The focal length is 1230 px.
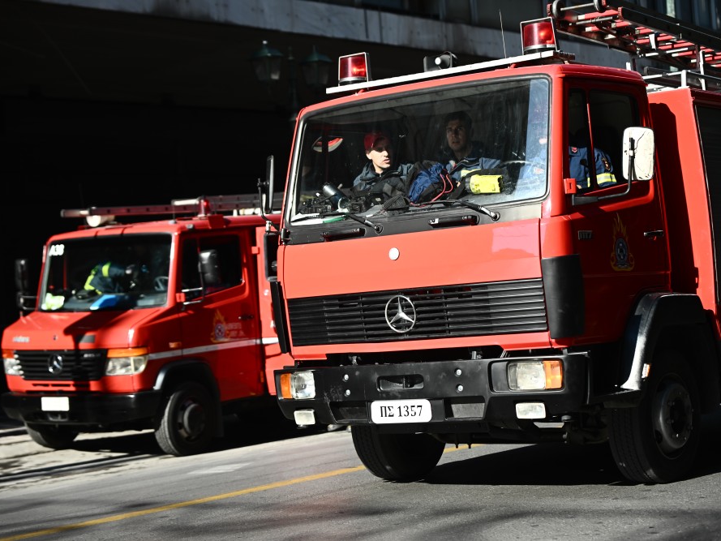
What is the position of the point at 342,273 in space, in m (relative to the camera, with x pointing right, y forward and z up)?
(-0.11, 7.85, -0.02)

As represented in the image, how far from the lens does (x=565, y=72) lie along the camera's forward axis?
24.5 feet

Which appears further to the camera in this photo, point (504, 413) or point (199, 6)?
point (199, 6)

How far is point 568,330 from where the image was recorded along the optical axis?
23.3 ft

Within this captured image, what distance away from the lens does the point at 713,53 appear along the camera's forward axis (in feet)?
34.3

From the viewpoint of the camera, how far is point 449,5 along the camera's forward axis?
847 inches

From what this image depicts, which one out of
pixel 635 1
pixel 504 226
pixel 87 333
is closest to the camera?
pixel 504 226

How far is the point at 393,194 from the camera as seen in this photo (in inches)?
308

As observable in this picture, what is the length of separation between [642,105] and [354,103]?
6.26 ft

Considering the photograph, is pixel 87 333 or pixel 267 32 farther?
pixel 267 32

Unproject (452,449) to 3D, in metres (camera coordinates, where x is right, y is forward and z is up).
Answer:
(0.79, 10.56, -1.54)

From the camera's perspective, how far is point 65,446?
45.1ft

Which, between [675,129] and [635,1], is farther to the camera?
[635,1]

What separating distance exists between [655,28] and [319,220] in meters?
3.05

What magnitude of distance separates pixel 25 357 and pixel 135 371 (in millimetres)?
1413

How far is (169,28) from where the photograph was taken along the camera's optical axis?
1747cm

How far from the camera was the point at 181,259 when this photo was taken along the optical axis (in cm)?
1235

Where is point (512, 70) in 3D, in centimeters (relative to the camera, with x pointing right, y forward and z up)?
(94, 761, 124)

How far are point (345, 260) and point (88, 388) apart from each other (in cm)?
522

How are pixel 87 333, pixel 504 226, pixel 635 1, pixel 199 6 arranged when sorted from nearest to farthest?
pixel 504 226 < pixel 87 333 < pixel 199 6 < pixel 635 1

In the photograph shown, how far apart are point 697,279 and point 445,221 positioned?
6.52 feet

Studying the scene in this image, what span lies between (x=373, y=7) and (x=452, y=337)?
1334 centimetres

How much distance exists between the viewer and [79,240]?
12868 mm
